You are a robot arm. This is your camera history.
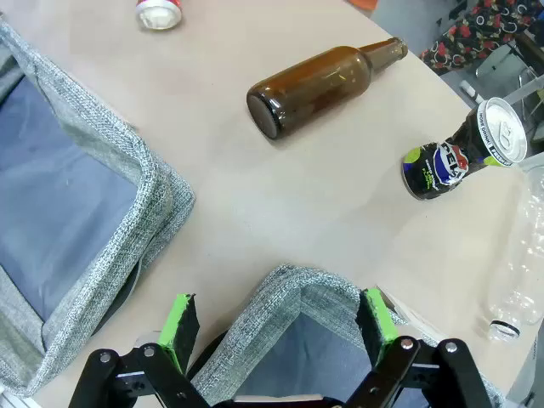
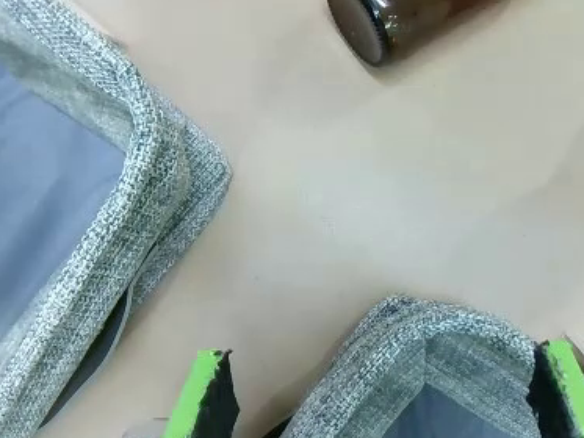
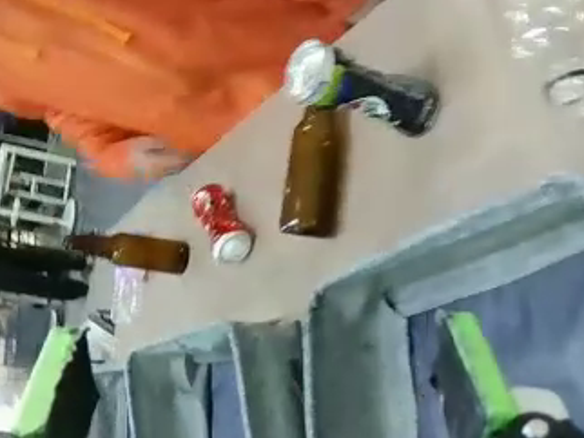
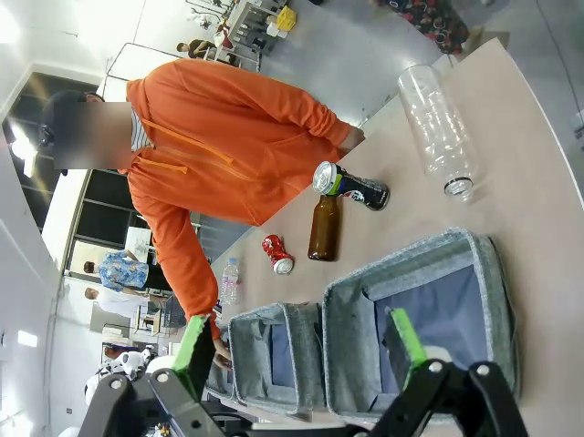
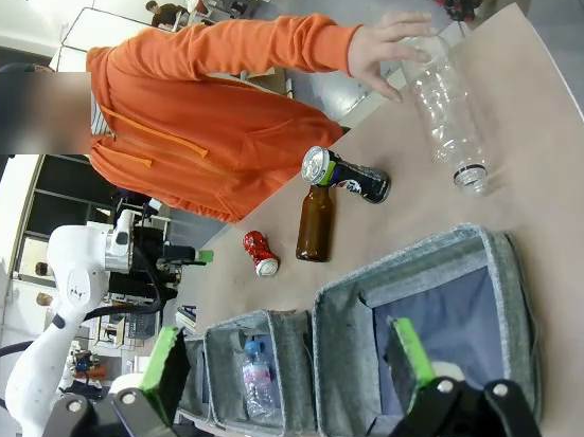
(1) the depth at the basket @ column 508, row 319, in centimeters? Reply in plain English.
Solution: Somewhere near 29.2 centimetres.
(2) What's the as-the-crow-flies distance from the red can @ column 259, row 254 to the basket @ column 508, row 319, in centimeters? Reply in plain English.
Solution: My estimate is 60.7 centimetres.
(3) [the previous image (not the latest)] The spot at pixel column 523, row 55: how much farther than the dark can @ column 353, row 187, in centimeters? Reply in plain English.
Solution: Looks like 54.9 centimetres.
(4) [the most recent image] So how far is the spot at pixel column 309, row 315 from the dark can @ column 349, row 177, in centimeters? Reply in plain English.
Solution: 27.1 centimetres
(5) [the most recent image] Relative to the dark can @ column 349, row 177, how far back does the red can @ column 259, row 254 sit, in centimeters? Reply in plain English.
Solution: Something like 29.1 centimetres.
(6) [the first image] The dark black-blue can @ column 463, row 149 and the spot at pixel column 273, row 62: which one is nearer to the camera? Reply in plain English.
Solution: The dark black-blue can @ column 463, row 149 is closest.
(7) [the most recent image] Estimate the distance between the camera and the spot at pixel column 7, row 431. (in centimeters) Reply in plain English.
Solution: The camera is 396.8 centimetres from the spot at pixel column 7, row 431.
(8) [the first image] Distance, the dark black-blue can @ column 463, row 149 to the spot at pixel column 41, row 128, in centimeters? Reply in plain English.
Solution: Around 39.6 centimetres, point to point.
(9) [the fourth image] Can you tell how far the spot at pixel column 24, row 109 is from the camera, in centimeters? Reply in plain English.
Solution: Looks like 418.1 centimetres.
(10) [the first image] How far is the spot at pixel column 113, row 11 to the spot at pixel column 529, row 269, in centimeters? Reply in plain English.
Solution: Close to 64.7 centimetres.
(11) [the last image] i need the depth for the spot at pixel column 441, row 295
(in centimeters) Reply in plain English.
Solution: 44.0 centimetres from the camera.
